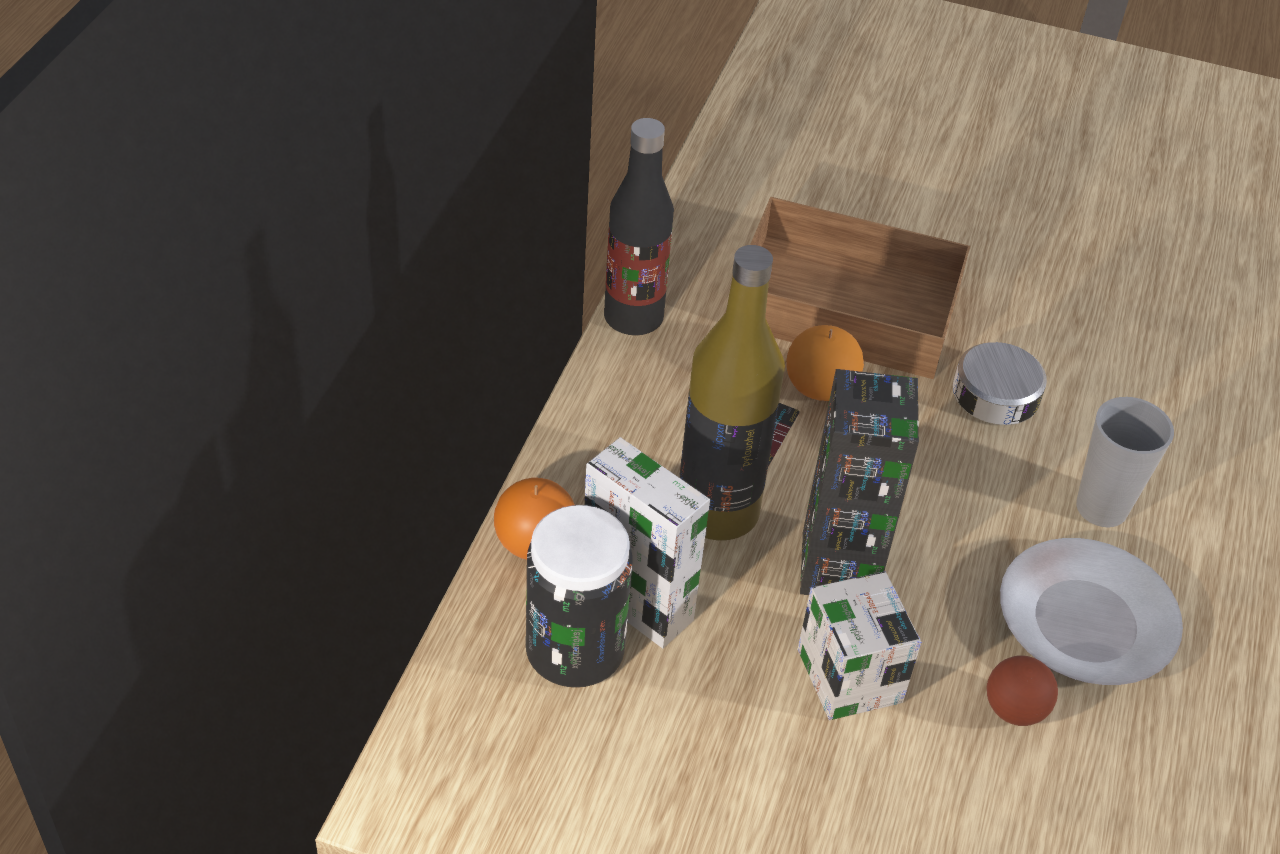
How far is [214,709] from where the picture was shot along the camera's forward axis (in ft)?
5.525

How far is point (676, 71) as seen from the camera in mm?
3504

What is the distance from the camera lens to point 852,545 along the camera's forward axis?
142.0cm

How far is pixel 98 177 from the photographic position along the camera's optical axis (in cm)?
119.7

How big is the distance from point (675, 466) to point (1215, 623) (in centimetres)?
49.4

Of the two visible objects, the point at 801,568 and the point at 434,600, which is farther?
the point at 434,600

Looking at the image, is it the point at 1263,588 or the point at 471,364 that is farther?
the point at 471,364

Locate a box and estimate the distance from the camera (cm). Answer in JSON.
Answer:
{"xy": [653, 535], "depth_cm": 134.0}

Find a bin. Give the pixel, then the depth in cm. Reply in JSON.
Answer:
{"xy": [861, 283], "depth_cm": 174.8}

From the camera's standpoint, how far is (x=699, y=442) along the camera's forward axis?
1433 millimetres

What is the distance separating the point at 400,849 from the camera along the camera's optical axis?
129.1cm

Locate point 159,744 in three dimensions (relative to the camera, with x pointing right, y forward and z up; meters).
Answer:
(-0.445, 1.577, -0.294)

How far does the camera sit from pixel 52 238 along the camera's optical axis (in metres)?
1.162

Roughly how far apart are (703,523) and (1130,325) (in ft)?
2.025

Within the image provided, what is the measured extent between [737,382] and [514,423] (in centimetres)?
116.3

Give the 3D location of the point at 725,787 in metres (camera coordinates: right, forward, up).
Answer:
(0.067, 1.343, -0.284)

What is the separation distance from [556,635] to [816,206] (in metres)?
0.682

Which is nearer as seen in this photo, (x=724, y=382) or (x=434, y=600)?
(x=724, y=382)

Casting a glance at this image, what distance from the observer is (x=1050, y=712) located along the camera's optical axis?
54.18 inches
